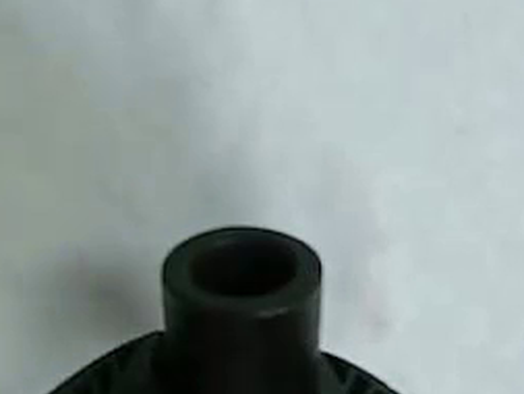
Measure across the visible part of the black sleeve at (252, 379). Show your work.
Physical size ≈ 2.2 cm
Opposite edges: (164, 379), (328, 379)
Apparent size = 328 - 164 = 164 px
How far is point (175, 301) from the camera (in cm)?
11.4
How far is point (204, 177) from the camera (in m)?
0.14
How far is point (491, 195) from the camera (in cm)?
14.1
